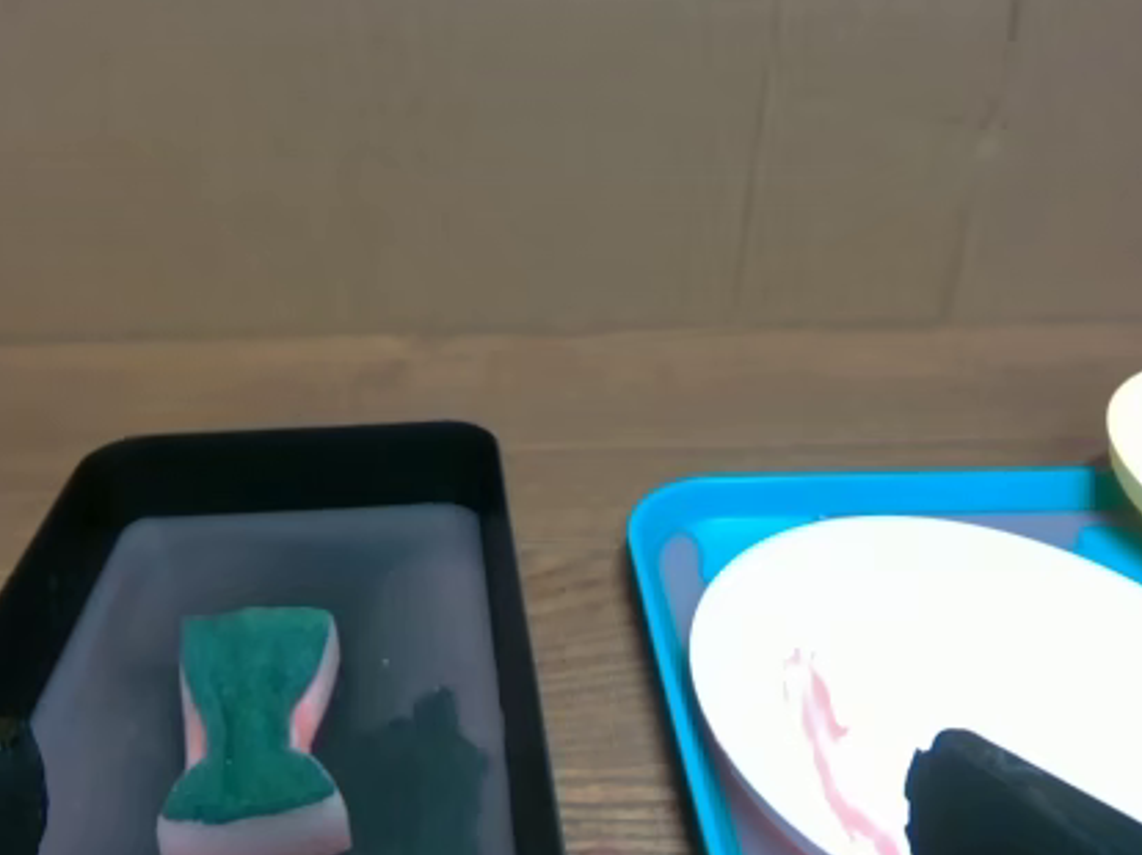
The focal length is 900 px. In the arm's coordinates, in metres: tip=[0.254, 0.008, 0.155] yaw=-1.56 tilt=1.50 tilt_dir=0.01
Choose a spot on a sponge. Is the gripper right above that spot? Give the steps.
Sponge: pixel (252, 817)
Where the gripper would land: below the picture
Error right in the picture ≈ -0.067 m
Error up in the picture ≈ 0.103 m
Picture right, in the arm's axes = (cos(yaw), sin(yaw)) = (cos(-1.56), sin(-1.56)) = (0.011, -1.000)
Picture up, in the arm's axes = (-sin(yaw), cos(yaw)) = (1.000, 0.011)
Move = error right · picture right + error up · picture up = -0.067 · (0.011, -1.000) + 0.103 · (1.000, 0.011) = (0.102, 0.068) m
Target = tip + move = (0.254, 0.008) + (0.102, 0.068) = (0.356, 0.076) m
Distance to move = √(0.102² + 0.068²) = 0.123 m
Lined up (within 0.02 m)? 0.123 ≥ 0.02, so no
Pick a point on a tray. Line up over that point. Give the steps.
Tray: pixel (707, 517)
Where the gripper would land: below the picture
Error right in the picture ≈ 0.102 m
Error up in the picture ≈ 0.278 m
Picture right, in the arm's axes = (cos(yaw), sin(yaw)) = (cos(-1.56), sin(-1.56)) = (0.011, -1.000)
Picture up, in the arm's axes = (-sin(yaw), cos(yaw)) = (1.000, 0.011)
Move = error right · picture right + error up · picture up = 0.102 · (0.011, -1.000) + 0.278 · (1.000, 0.011) = (0.279, -0.099) m
Target = tip + move = (0.254, 0.008) + (0.279, -0.099) = (0.533, -0.091) m
Distance to move = √(0.279² + (-0.099)²) = 0.296 m
Lined up to begin with (within 0.02 m)? 0.296 ≥ 0.02, so no
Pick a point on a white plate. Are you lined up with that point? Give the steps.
White plate: pixel (928, 624)
Where the gripper would land: below the picture
Error right in the picture ≈ 0.172 m
Error up in the picture ≈ 0.202 m
Picture right, in the arm's axes = (cos(yaw), sin(yaw)) = (cos(-1.56), sin(-1.56)) = (0.011, -1.000)
Picture up, in the arm's axes = (-sin(yaw), cos(yaw)) = (1.000, 0.011)
Move = error right · picture right + error up · picture up = 0.172 · (0.011, -1.000) + 0.202 · (1.000, 0.011) = (0.204, -0.170) m
Target = tip + move = (0.254, 0.008) + (0.204, -0.170) = (0.458, -0.162) m
Distance to move = √(0.204² + (-0.170)²) = 0.266 m
Lined up (within 0.02 m)? 0.266 ≥ 0.02, so no
